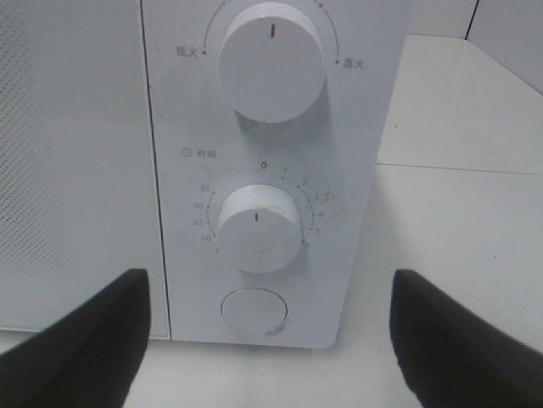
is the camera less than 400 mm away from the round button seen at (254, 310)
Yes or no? Yes.
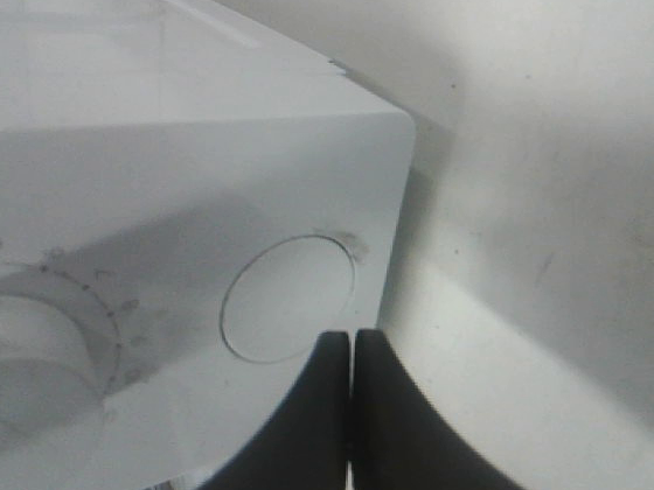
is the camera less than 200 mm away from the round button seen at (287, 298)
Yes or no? Yes.
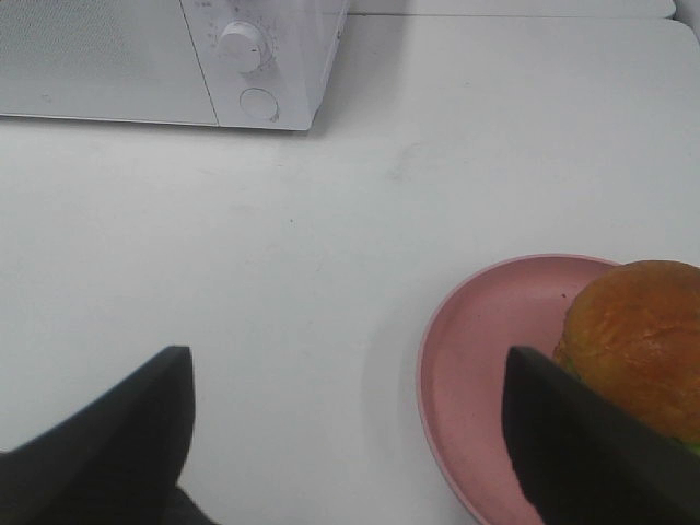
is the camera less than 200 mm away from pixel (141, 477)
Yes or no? Yes.
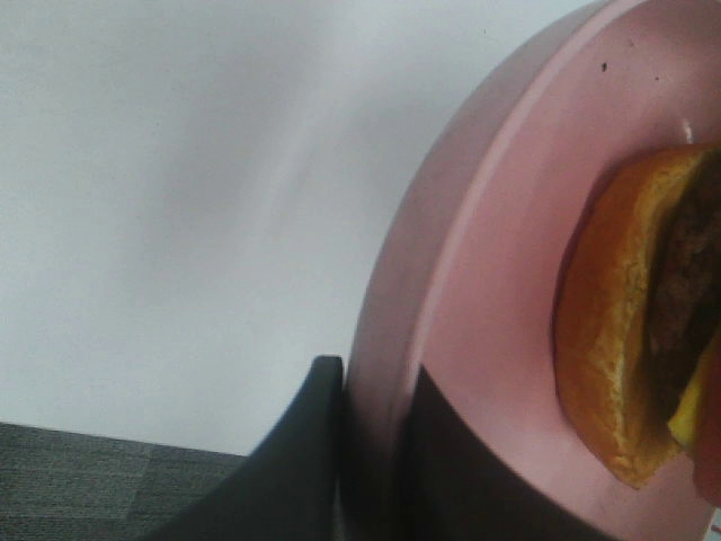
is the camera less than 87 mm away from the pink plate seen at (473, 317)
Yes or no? No.
